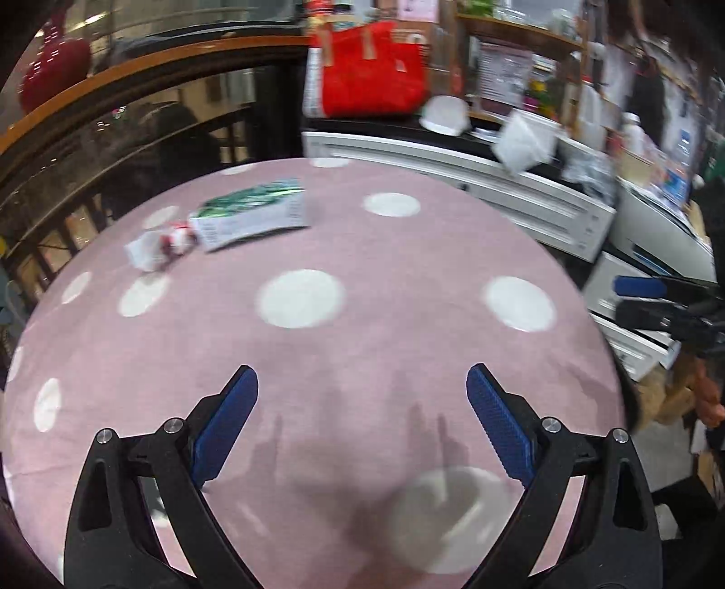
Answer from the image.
camera to the white cup near (447,116) distance pls
I need it in centimetres.
Answer:
50.3
Judging by depth only, is the green-and-white flattened carton near (252,213) nearer to the viewer than the red bag near (372,68)? True or false?
Answer:
true
Give me the range from the camera to the round pink polka-dot table near (363,326). I need it in centimetres.
Answer:
20.3
How far back from the lens is the crumpled white-and-red wrapper near (161,245)? I need it in centimetres.
Answer:
24.1
Let me know the depth of the point at (237,327). I need it in centimetres.
Answer:
20.1
